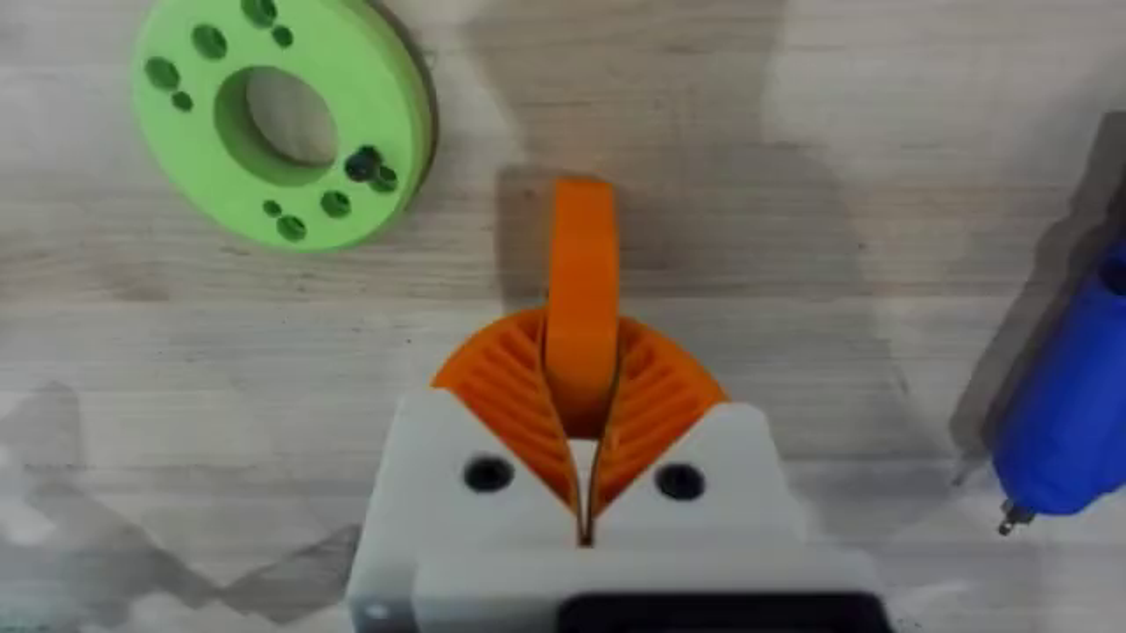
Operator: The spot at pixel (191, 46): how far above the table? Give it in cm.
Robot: 2.1 centimeters
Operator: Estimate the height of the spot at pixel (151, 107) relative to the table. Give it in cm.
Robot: 2.1 centimeters
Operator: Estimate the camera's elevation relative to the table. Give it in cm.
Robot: 21.6 centimeters
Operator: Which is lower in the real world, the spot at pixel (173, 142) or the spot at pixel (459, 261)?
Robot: The spot at pixel (459, 261)
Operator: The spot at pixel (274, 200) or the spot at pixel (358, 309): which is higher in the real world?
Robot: The spot at pixel (274, 200)
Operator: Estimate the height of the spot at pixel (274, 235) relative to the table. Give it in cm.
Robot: 2.1 centimeters
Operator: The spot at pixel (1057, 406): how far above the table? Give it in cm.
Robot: 3.1 centimeters
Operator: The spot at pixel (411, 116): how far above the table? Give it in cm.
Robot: 2.0 centimeters
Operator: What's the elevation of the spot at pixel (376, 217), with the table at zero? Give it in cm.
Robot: 2.1 centimeters
